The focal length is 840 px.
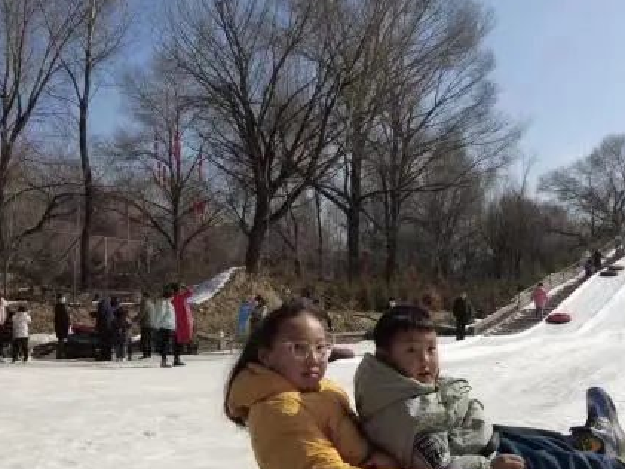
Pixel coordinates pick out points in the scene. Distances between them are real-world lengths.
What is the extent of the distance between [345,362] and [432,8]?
2207 centimetres

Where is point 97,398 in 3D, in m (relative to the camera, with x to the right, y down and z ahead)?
(-2.43, 1.85, 9.33)

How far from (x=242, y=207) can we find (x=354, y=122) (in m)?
11.2

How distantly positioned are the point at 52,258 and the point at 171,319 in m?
17.2

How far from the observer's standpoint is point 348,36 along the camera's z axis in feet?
93.9

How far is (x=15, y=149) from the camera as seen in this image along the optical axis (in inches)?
1025

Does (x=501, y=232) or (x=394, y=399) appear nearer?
(x=394, y=399)

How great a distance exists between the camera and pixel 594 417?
4.22 m

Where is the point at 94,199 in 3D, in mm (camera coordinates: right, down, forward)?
(-7048, -1110, 27315)

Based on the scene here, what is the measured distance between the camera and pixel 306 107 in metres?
28.2

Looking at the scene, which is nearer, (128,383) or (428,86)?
(128,383)

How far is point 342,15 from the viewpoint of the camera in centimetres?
2853

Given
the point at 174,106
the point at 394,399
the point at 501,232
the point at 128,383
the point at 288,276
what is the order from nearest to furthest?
the point at 394,399
the point at 128,383
the point at 288,276
the point at 174,106
the point at 501,232

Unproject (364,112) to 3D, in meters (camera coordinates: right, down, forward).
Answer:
(1.75, -4.10, 28.90)

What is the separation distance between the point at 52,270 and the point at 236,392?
2838cm

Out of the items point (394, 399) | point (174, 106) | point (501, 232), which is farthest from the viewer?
point (501, 232)

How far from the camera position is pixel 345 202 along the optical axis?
35.9 m

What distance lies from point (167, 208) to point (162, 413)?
28.7 m

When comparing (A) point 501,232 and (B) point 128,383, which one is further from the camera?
(A) point 501,232

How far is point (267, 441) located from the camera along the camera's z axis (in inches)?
128

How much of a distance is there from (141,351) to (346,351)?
19.6 ft

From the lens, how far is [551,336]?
71.1 ft

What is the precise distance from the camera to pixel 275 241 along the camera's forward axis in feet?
154
